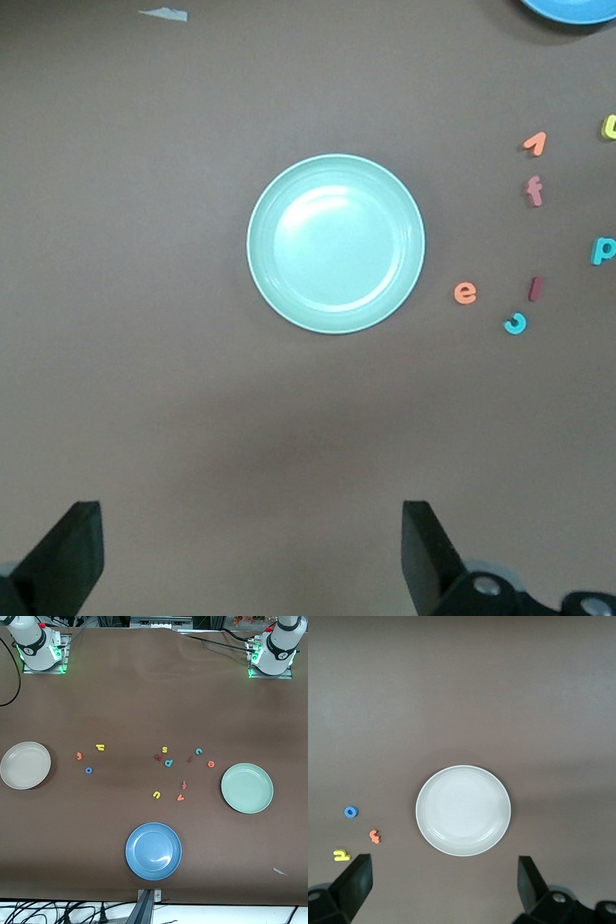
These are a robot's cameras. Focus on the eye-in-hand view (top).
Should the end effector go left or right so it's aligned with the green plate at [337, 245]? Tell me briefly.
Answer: Right, no doubt.
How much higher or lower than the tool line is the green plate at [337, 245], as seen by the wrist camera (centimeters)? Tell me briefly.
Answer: 11.0 cm up in the wrist view.
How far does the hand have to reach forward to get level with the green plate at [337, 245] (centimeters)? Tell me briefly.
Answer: Something like 42.9 cm.
